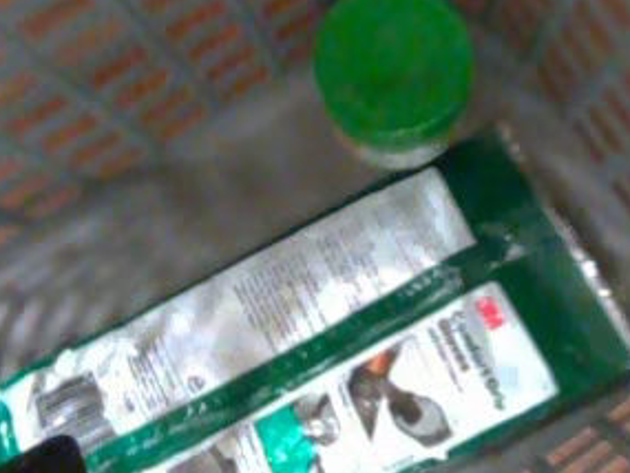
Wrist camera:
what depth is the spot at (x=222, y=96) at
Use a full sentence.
The camera sees the spot at (x=222, y=96) at a depth of 0.364 meters.
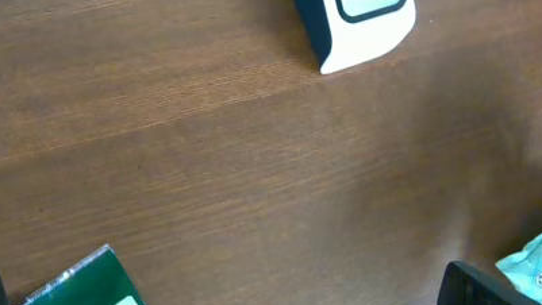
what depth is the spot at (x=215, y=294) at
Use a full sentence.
The camera sees the spot at (x=215, y=294) at a depth of 0.374 meters.
